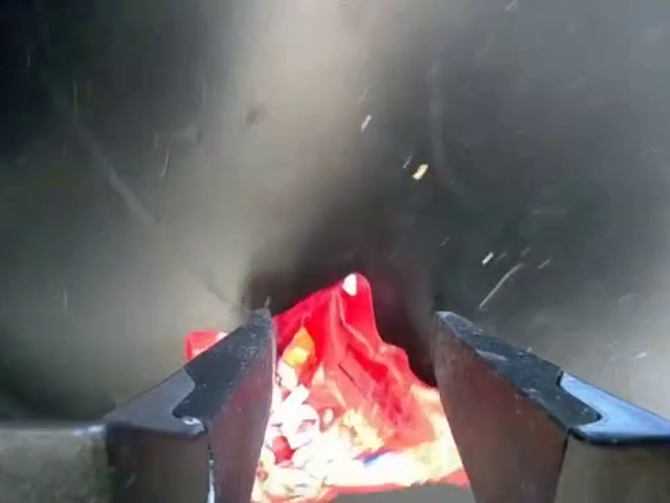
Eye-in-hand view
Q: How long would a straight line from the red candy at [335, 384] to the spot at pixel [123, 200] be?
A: 0.079 metres or so.
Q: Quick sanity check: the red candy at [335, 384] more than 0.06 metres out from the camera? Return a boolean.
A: True
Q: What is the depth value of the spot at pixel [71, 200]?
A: Around 0.128 metres.
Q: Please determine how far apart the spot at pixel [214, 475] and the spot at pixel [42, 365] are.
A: I'd say 0.127 metres.
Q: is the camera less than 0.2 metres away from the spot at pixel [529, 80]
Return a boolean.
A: True
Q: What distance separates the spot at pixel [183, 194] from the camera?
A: 0.123 metres from the camera.
